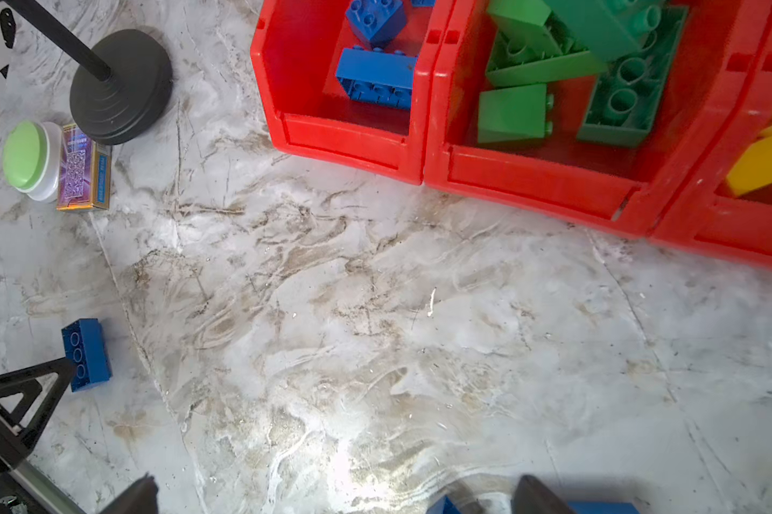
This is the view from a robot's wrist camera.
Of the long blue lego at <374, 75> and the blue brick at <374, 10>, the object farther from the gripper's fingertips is the blue brick.
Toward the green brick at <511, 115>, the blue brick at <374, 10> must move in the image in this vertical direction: down.
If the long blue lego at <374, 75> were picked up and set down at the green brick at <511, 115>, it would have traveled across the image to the right.
